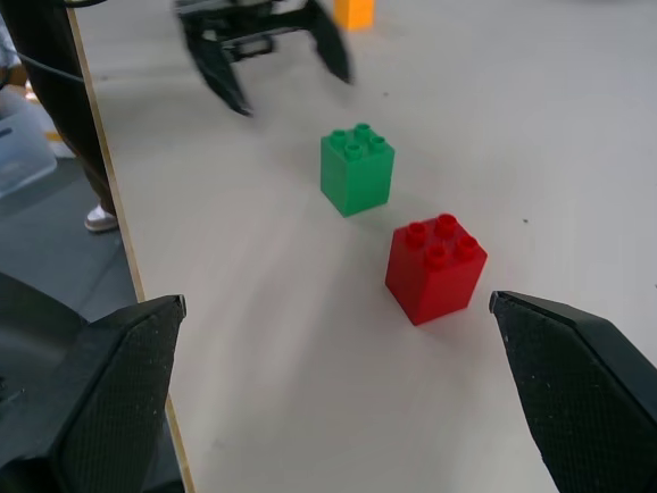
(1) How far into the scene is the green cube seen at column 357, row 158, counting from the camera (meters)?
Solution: ~0.240 meters
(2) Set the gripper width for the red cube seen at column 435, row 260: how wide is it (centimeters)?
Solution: ~4.9 centimeters
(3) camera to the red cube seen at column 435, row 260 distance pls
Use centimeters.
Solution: ~18.5 centimeters
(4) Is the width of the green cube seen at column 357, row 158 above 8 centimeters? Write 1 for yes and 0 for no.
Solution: 0
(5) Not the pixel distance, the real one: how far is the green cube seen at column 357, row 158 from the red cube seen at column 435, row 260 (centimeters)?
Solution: ~8.3 centimeters
